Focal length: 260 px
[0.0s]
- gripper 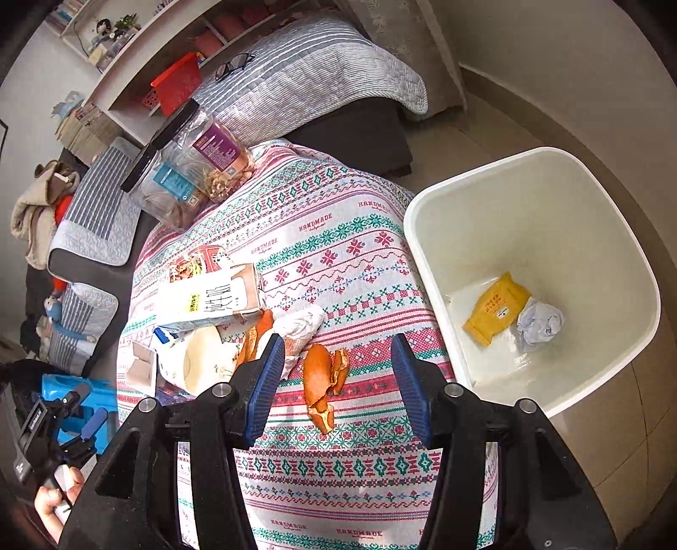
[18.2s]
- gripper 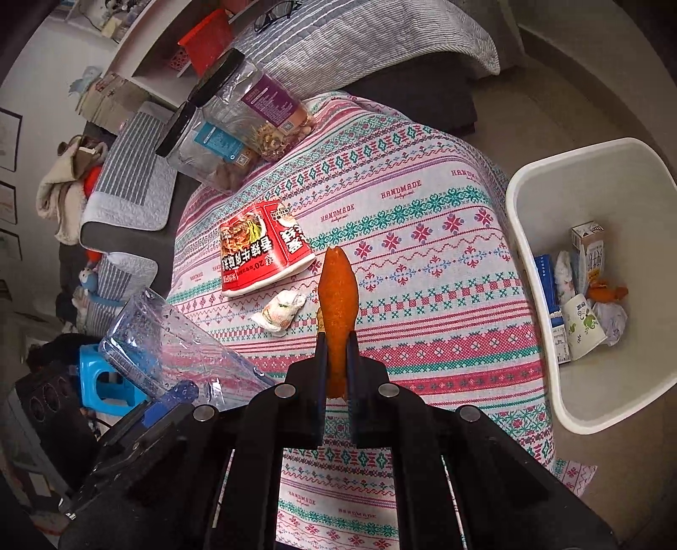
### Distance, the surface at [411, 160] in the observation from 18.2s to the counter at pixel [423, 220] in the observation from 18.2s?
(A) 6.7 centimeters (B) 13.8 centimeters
(A)

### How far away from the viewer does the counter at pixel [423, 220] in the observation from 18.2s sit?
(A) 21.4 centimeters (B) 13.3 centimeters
(A)

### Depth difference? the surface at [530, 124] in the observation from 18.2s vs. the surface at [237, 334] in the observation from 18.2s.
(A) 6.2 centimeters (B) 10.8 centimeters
(A)

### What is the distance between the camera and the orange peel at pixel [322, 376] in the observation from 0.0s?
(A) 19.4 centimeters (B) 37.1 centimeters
(A)

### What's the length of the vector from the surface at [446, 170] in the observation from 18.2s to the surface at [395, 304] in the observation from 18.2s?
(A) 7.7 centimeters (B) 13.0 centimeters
(B)

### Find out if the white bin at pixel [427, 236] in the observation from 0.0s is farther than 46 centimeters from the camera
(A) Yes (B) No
(B)

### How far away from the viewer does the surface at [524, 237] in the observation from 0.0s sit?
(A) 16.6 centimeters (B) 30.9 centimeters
(B)

